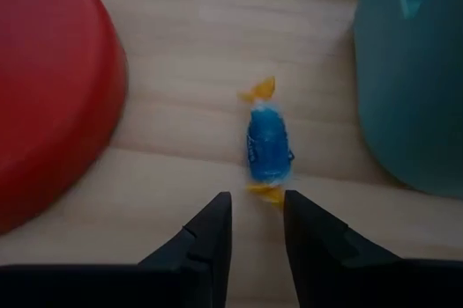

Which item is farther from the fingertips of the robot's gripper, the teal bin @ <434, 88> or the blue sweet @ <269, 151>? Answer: teal bin
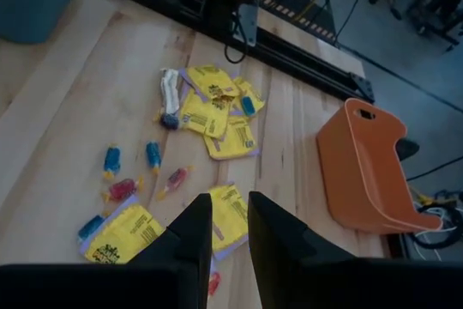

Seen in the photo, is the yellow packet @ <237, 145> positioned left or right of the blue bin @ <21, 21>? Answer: right
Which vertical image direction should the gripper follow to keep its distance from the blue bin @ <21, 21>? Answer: down
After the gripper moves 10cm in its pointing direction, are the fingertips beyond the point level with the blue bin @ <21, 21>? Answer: no
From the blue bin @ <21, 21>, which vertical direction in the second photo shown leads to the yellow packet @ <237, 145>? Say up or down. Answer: down
